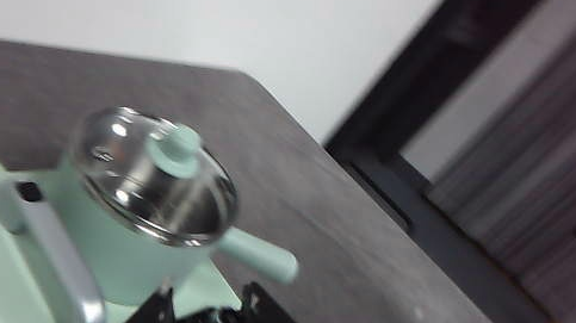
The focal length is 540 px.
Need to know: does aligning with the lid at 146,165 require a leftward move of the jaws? Yes
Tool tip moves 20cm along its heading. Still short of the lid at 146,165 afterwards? Yes
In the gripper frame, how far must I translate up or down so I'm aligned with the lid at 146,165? Down by 7.9cm
